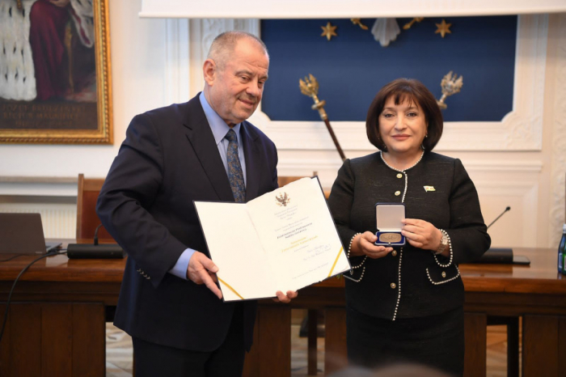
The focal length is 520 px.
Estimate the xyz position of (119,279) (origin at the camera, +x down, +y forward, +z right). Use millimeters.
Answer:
(388, 2232, -698)

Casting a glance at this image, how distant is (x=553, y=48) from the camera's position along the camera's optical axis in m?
4.21

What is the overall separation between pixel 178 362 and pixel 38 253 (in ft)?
4.36

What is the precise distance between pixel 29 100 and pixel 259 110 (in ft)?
6.75

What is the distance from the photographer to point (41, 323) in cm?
227

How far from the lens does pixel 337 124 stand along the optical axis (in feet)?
14.4

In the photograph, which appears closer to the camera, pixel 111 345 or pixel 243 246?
pixel 243 246

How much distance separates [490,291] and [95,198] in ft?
7.77

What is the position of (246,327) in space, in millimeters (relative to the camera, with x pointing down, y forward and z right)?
(446, 1684, -118)

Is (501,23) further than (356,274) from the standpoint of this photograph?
Yes

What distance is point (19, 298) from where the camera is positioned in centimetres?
228

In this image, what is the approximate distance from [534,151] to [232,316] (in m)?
3.51

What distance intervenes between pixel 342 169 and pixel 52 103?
3.63 metres

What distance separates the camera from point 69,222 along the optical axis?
15.4 ft

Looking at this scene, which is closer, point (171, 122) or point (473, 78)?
point (171, 122)

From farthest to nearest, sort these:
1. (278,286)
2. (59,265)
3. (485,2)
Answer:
(485,2) > (59,265) > (278,286)

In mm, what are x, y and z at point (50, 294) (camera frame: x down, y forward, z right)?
(458, 2273, -1009)

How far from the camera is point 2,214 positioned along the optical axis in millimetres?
2477

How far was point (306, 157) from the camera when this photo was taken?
4.44 metres

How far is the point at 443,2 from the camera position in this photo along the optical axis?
12.5 ft

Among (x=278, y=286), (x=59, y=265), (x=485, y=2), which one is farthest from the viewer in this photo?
(x=485, y=2)

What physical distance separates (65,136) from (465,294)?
3739 mm

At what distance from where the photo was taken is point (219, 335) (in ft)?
5.22
